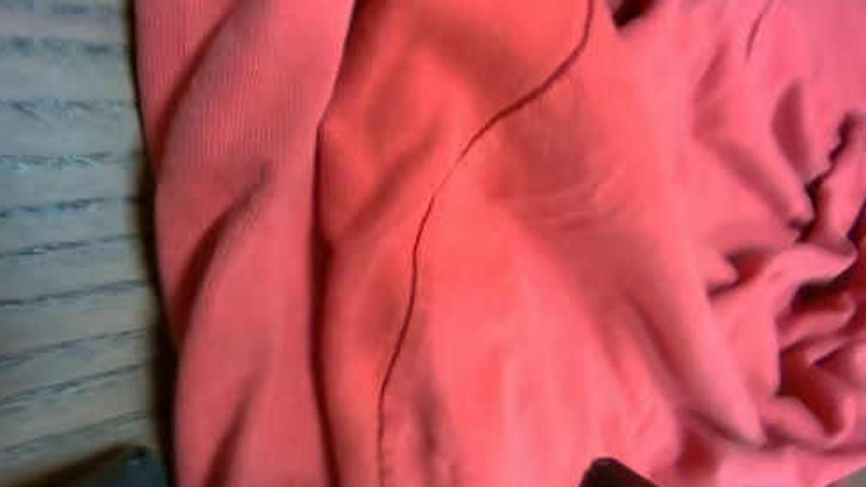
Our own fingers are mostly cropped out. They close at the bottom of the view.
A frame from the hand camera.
Getting the TCP in line with the fabric at pixel <515, 276> takes 4 centimeters right and 1 centimeter up.
Along the tool axis, the fabric at pixel <515, 276> sits beyond the tool tip by 7 centimeters.
